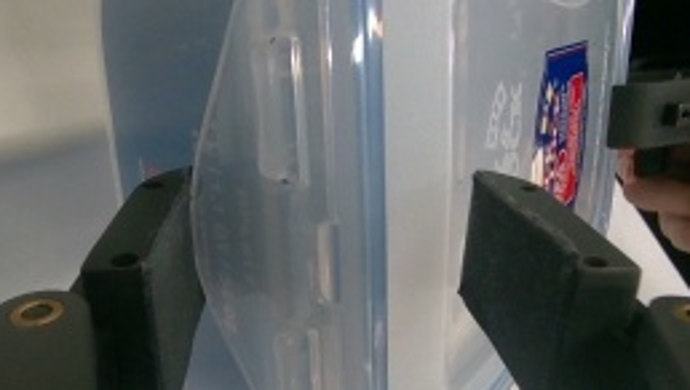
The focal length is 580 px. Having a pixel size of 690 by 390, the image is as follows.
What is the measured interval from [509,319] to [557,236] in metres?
0.018

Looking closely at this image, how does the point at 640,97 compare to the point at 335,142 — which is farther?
the point at 640,97

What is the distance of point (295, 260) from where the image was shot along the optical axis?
0.096 metres

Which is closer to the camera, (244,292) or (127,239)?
(127,239)

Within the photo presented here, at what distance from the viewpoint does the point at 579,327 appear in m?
0.081

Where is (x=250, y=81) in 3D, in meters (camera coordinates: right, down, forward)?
(-0.015, -0.018, 0.092)

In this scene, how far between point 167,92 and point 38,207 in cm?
7.1

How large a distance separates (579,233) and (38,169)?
14.6cm

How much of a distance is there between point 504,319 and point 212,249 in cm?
5.3

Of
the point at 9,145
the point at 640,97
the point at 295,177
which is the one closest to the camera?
the point at 295,177

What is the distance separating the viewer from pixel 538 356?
0.087m

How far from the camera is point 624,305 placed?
0.262 feet

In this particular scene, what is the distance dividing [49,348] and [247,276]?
0.043 metres

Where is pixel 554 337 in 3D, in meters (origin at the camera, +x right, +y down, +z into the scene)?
(0.029, 0.020, 0.083)

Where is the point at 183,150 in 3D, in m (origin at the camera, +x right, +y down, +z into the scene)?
(-0.034, -0.009, 0.119)

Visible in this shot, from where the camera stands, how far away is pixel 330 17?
8.3 centimetres

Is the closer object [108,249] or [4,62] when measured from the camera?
[108,249]

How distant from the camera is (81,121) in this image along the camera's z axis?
172 millimetres

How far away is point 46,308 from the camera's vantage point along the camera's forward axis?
0.071m

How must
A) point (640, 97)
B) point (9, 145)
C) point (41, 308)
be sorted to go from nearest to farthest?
point (41, 308)
point (9, 145)
point (640, 97)

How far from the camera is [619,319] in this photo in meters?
0.080

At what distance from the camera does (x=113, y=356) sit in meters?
0.076

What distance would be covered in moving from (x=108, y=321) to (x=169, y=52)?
5.8 centimetres
